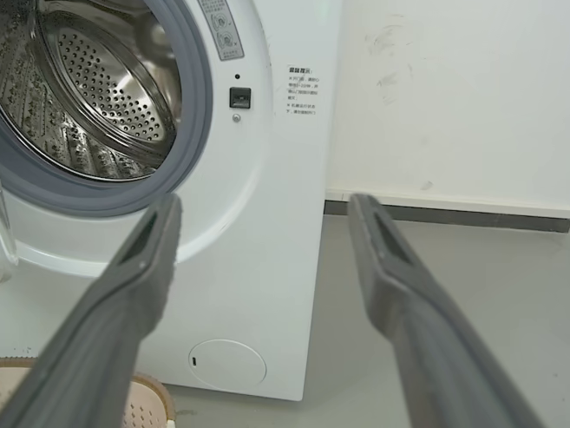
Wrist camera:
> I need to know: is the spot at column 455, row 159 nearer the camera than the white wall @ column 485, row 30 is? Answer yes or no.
no
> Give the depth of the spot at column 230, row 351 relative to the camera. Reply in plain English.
Depth: 615 millimeters.
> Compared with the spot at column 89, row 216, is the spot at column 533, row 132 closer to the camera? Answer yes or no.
no
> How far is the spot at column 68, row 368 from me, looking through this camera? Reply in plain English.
Somewhere near 69 millimeters.
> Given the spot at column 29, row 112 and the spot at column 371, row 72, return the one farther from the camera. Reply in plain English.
Farther: the spot at column 371, row 72
